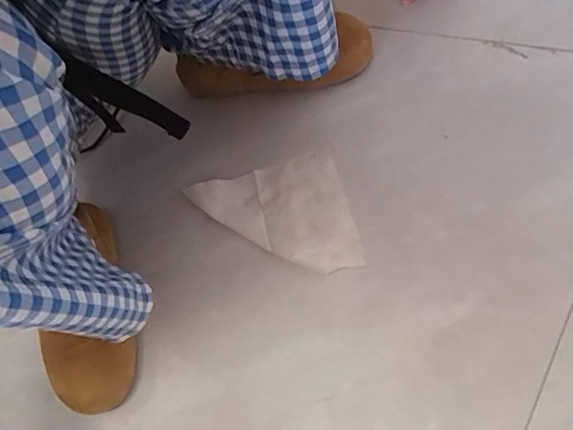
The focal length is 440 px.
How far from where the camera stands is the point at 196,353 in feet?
1.401

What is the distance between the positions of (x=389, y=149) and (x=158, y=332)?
30.6 centimetres

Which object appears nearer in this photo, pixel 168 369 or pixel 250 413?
pixel 250 413

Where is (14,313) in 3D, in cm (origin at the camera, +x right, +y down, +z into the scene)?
(-14.4, 5.2, 22.6)

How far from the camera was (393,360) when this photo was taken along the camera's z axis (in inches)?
14.58

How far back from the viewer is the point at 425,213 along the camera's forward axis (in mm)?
411

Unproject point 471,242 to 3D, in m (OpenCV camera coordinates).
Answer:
(0.161, 0.024, 0.385)

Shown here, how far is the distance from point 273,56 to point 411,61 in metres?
0.163

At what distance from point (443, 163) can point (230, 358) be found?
0.907 feet

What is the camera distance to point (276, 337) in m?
0.408

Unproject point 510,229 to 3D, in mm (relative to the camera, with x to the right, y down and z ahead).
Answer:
(191, 12, 379)

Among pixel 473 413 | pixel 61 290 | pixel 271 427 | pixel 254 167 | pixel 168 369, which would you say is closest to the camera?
pixel 61 290

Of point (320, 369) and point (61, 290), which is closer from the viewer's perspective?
point (61, 290)

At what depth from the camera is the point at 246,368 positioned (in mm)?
405

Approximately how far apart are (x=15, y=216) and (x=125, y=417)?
11.99 inches

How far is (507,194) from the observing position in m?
0.393

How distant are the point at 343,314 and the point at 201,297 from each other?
152 millimetres

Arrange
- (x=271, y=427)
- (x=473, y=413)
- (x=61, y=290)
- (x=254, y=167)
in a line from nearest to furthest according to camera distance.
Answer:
(x=61, y=290) → (x=473, y=413) → (x=271, y=427) → (x=254, y=167)

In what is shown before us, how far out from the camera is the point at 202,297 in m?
0.453

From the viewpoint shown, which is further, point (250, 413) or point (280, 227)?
point (280, 227)

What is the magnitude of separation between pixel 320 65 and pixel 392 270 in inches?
7.74

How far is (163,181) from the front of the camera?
528 millimetres

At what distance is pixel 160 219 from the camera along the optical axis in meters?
0.506
